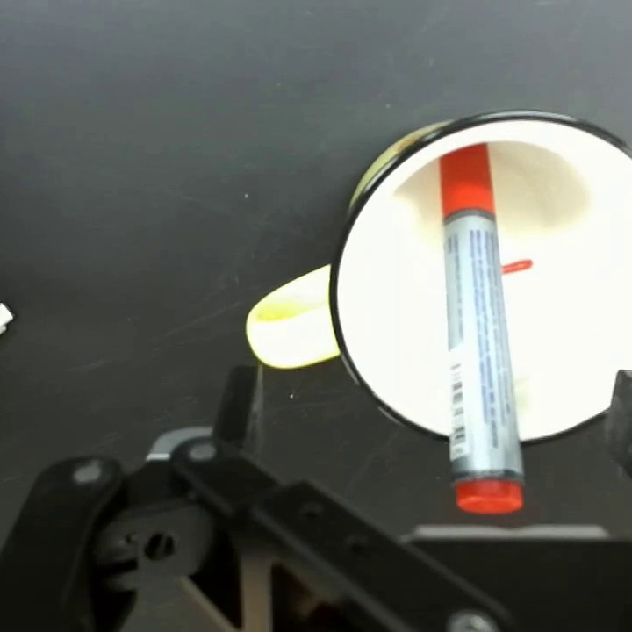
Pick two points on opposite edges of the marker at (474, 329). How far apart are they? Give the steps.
Physical span ~ 1.6 cm
Opposite edges: (449, 330), (506, 328)
Span in the image = sqrt((506 - 449)**2 + (330 - 328)**2) = 57 px
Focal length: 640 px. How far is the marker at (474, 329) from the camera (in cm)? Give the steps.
Depth = focal length * physical span / span in the image = 640 * 1.6 / 57 = 18.0 cm
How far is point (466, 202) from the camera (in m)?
0.208
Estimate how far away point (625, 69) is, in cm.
23.5
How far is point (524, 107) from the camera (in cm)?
24.1
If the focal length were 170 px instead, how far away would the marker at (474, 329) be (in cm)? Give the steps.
Depth = focal length * physical span / span in the image = 170 * 1.6 / 57 = 4.8 cm
